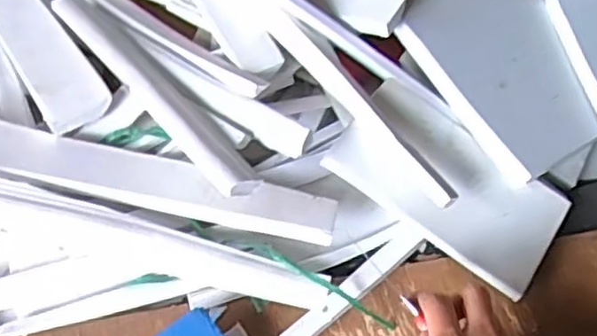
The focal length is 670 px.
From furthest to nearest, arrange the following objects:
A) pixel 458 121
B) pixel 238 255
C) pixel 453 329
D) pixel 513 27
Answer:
1. pixel 513 27
2. pixel 458 121
3. pixel 238 255
4. pixel 453 329

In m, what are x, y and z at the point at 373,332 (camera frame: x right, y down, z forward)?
(0.051, 0.112, 0.458)

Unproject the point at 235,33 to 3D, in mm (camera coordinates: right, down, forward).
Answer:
(-50, -105, 522)

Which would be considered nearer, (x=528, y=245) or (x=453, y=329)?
(x=453, y=329)

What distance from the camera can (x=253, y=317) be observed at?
1.490 ft

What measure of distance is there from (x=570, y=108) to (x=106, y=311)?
0.380m

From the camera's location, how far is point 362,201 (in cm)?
48.7

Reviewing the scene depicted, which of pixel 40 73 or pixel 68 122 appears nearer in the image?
pixel 68 122

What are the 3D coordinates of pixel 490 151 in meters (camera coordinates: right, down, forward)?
(0.140, -0.012, 0.488)

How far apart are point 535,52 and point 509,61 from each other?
1.08 inches

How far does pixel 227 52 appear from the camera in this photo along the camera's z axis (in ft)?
1.700

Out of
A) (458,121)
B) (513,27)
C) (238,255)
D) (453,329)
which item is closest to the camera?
(453,329)

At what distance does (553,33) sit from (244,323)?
1.137ft

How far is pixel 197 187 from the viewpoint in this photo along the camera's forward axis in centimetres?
46.6

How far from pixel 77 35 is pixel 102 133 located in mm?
106

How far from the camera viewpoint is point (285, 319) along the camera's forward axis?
17.85 inches

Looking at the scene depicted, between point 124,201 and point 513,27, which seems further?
point 513,27

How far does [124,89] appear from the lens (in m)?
0.486

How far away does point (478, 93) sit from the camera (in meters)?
0.511

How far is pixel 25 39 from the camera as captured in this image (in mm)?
547

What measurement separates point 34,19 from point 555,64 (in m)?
0.436

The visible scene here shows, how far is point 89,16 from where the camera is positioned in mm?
564

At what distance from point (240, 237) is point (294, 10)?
176mm
